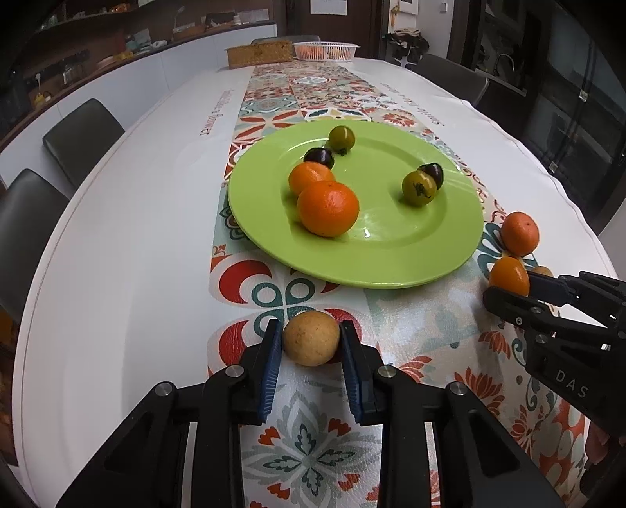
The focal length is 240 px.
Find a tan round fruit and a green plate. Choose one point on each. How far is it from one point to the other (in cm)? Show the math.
Tan round fruit: at (309, 335), depth ≈ 10.7 cm
Green plate: at (396, 244), depth ≈ 15.8 cm
Offset in the image plane ≈ 7.6 cm
Depth offset = 15.8 - 10.7 = 5.1 cm
Distance = √(offset in the image plane² + depth offset²) = √(7.6² + 5.1²) = 9.2 cm
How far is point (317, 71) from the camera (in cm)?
53.0
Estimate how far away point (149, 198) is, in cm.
21.1
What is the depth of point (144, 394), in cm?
10.9
